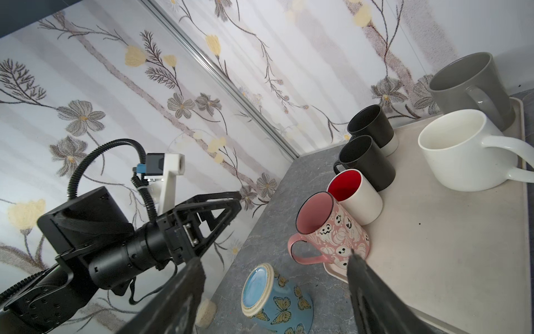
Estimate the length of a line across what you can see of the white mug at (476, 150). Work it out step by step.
Real size ~ 11.0 cm
Edges: (470, 109), (482, 189)
Size in the image = sqrt((482 - 470)**2 + (189 - 109)**2) = 81 px
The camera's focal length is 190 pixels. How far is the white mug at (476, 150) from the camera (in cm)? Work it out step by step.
Distance from the camera = focal length * real size / size in the image = 190 * 11.0 / 81 = 25.8 cm
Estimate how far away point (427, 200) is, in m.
0.329
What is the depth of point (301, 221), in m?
0.368
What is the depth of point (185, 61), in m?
0.776
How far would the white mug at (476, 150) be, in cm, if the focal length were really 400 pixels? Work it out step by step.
Distance from the camera = focal length * real size / size in the image = 400 * 11.0 / 81 = 54.3 cm
